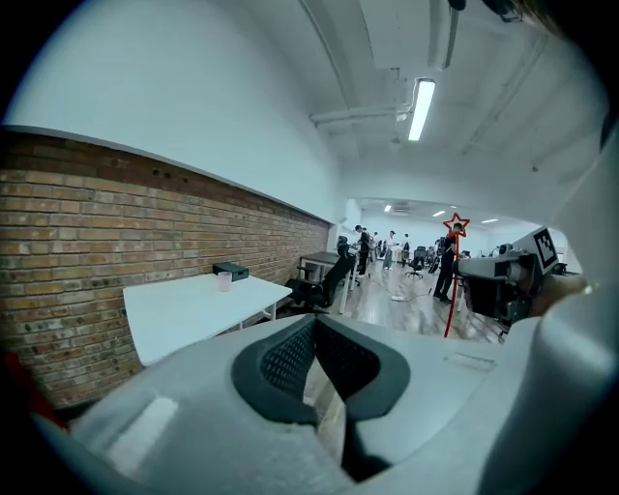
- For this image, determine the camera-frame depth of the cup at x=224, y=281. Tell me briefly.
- Its depth is about 0.73 meters.
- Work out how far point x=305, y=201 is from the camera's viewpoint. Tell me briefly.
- Estimated at 1.92 meters.
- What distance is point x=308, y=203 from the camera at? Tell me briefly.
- Around 2.01 meters.
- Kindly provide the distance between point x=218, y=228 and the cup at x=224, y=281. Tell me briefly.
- Looks like 0.48 meters.
